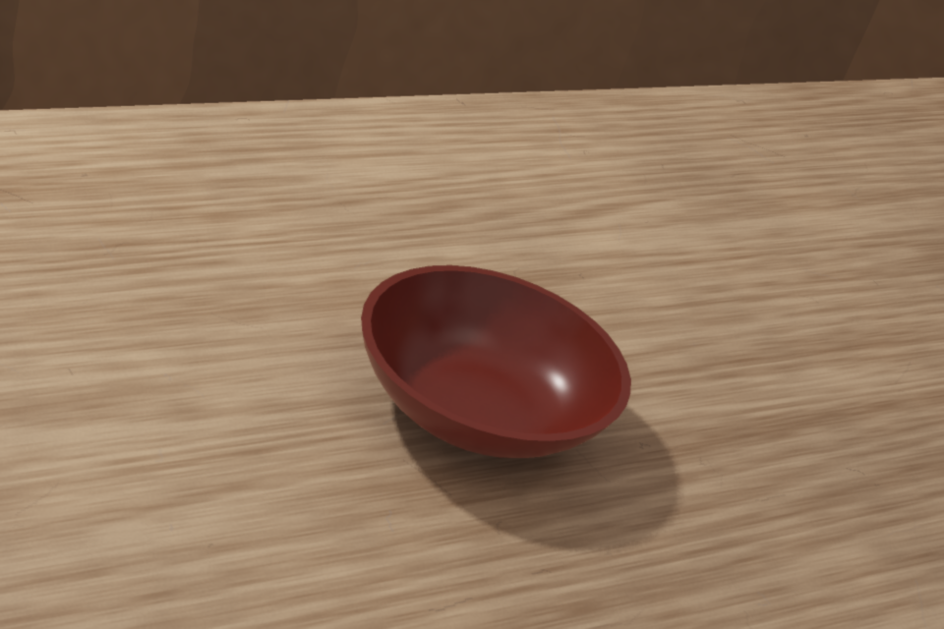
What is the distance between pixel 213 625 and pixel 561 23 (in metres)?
0.561

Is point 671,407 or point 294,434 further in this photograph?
point 671,407

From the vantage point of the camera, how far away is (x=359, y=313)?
2.129ft

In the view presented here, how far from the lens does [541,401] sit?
631mm

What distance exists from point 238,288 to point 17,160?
0.088m

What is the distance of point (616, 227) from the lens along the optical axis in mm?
739

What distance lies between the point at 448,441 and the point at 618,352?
6.9 centimetres

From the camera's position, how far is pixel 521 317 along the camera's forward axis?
64.6 cm

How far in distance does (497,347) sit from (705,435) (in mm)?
72

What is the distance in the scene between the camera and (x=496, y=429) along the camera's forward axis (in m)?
0.579

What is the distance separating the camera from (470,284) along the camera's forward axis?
0.644 meters

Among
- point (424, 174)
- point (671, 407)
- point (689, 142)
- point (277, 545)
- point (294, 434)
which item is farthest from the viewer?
point (689, 142)

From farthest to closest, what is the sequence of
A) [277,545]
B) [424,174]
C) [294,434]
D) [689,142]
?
[689,142], [424,174], [294,434], [277,545]

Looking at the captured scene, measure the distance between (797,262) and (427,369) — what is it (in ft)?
0.619

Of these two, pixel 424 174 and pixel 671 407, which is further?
pixel 424 174

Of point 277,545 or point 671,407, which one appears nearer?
point 277,545

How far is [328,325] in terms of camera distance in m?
0.639

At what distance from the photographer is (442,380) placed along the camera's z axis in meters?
0.625

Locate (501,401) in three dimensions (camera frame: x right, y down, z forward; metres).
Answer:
(0.009, 0.027, 0.625)

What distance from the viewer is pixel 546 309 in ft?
2.114

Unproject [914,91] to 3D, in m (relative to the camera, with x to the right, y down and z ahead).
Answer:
(0.197, -0.099, 0.910)

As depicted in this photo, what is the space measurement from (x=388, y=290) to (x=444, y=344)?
2.9 cm

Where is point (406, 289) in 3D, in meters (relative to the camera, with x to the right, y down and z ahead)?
(-0.020, -0.008, 0.631)
